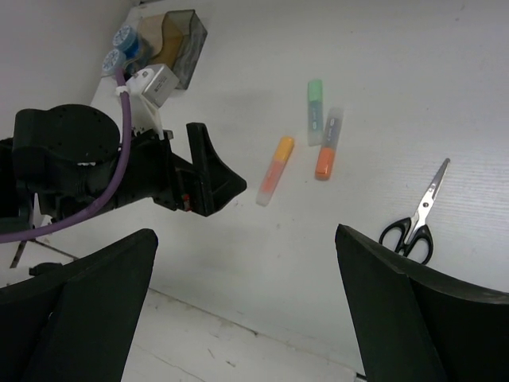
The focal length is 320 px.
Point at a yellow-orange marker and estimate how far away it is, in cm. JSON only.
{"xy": [287, 142], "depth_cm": 51.8}
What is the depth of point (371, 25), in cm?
53.2
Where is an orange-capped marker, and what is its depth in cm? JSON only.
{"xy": [332, 127], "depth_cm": 49.4}
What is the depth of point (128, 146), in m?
0.262
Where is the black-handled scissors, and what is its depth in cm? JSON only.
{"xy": [414, 228], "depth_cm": 40.8}
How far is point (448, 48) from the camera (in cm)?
46.3
